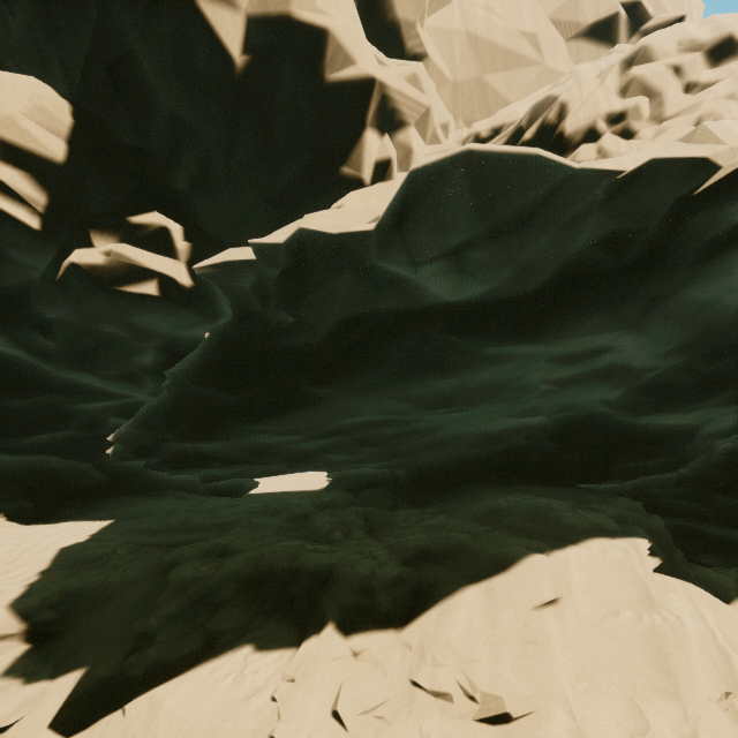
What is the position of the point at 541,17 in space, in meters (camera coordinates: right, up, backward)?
(7.16, 14.58, -15.32)

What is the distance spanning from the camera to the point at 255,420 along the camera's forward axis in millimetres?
6047

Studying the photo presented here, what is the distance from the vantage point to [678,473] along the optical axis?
13367mm

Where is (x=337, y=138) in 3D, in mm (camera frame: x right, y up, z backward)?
(-786, 5699, -9141)

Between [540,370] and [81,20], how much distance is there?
13.4 m

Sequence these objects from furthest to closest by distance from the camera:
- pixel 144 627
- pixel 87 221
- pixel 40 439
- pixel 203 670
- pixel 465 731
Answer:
pixel 40 439 → pixel 87 221 → pixel 144 627 → pixel 203 670 → pixel 465 731

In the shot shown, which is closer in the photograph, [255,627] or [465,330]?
[465,330]

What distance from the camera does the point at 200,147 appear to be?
9625mm

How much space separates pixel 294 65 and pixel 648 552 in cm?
1291

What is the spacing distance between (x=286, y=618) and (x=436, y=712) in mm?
3043

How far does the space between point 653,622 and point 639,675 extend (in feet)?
3.07

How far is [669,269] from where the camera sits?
4934 millimetres

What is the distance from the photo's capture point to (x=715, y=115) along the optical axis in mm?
6883

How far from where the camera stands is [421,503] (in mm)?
12570

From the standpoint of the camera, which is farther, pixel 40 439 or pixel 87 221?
pixel 40 439

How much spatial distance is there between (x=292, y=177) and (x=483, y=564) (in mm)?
9935

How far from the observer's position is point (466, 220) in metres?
3.80

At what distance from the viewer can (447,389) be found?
7.10 metres

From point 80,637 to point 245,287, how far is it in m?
6.68

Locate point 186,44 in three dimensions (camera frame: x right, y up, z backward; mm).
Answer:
(-4168, 7402, -8414)

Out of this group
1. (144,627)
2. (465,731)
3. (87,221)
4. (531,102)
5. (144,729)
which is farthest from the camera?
(531,102)

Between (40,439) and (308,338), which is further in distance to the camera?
(40,439)

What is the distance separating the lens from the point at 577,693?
4.46 meters
